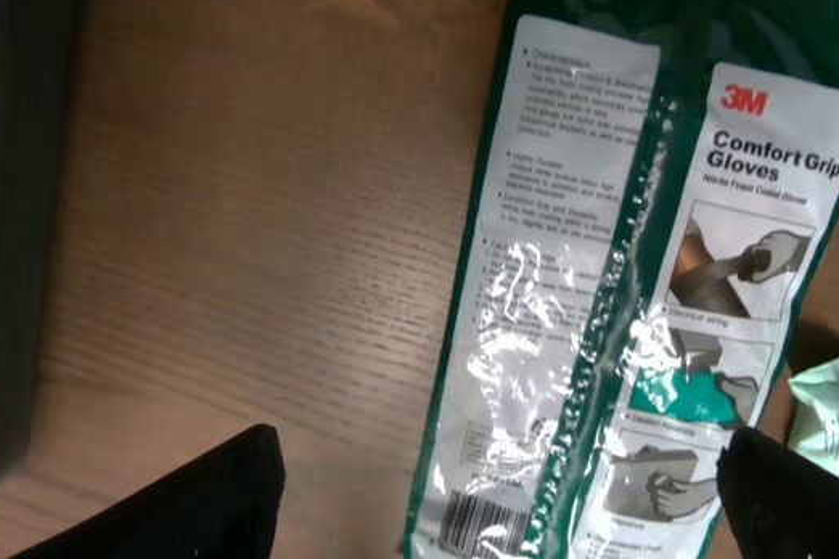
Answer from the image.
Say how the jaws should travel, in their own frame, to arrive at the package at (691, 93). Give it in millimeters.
67 mm to the right, 48 mm up, 115 mm forward
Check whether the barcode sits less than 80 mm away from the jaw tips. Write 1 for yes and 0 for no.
0
